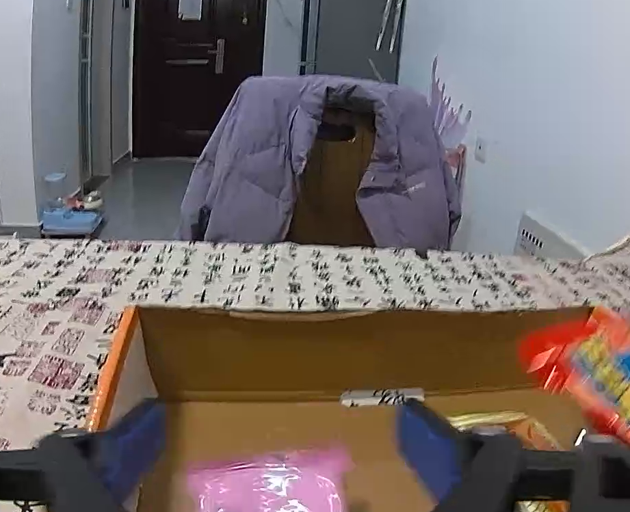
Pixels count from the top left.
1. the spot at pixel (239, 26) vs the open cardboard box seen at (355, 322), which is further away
the spot at pixel (239, 26)
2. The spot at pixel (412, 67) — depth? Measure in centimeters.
approximately 266.4 cm
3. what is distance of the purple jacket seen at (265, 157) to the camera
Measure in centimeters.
approximately 108.5 cm
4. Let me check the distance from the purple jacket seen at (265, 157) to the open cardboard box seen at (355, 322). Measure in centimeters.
approximately 82.2 cm
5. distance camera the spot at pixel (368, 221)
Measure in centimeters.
approximately 113.4 cm
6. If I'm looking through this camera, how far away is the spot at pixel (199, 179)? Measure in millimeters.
approximately 1137 mm
